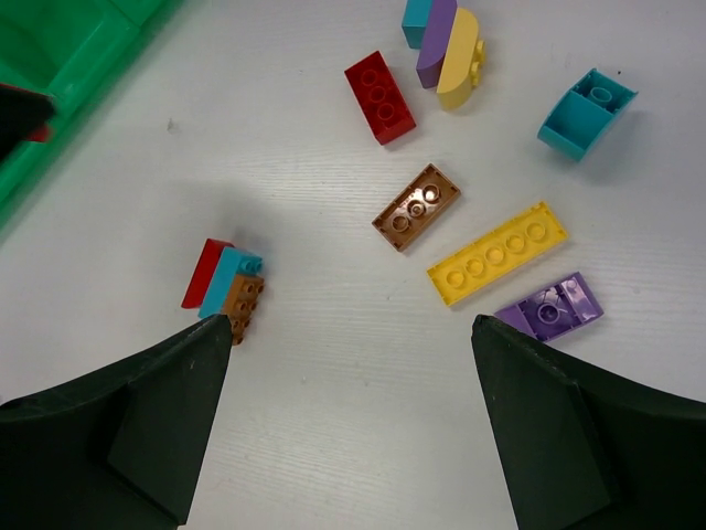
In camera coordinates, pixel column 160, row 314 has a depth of 409 millimeters.
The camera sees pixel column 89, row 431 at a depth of 73 millimeters.
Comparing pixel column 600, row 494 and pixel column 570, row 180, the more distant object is pixel column 570, row 180.
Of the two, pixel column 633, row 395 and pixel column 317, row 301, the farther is pixel column 317, row 301.
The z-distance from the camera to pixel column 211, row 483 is 378 millimeters.
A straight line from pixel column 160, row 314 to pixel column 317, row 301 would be 162 millimeters long.
